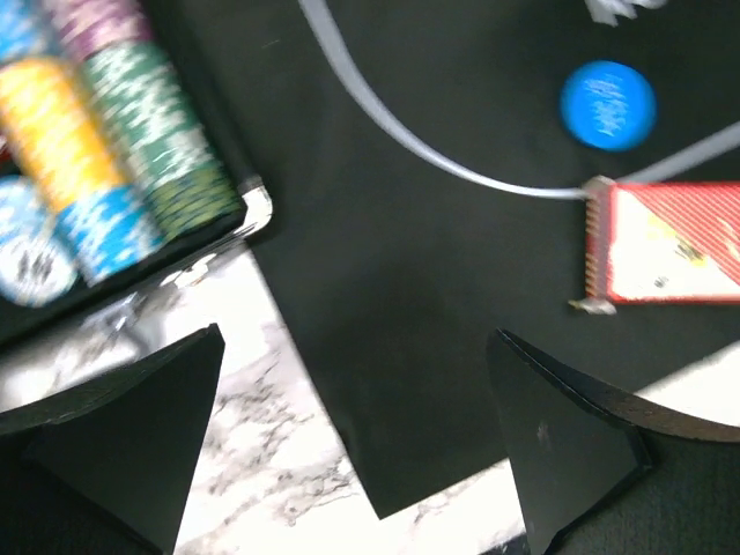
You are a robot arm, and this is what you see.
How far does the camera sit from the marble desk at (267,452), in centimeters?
27.1 centimeters from the camera.
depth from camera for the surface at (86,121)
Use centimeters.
The surface at (86,121) sits about 22.1 centimeters away.
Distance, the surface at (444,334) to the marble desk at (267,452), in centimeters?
Straight line: 12.8 centimeters.
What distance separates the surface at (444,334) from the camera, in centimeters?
It's roughly 27.3 centimeters from the lens.
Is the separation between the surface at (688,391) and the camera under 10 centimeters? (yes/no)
No
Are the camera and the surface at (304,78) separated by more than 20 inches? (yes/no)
No
